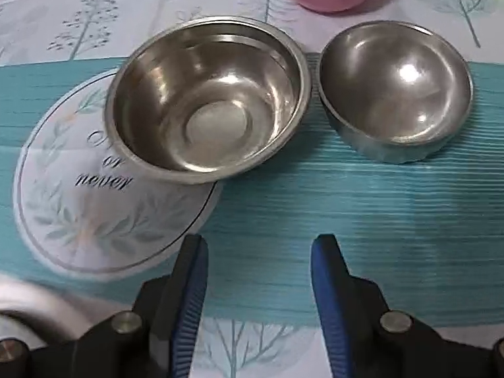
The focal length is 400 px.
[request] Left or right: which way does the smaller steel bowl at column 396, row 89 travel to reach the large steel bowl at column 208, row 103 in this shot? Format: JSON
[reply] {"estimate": "left"}
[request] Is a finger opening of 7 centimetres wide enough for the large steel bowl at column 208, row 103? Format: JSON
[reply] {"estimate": false}
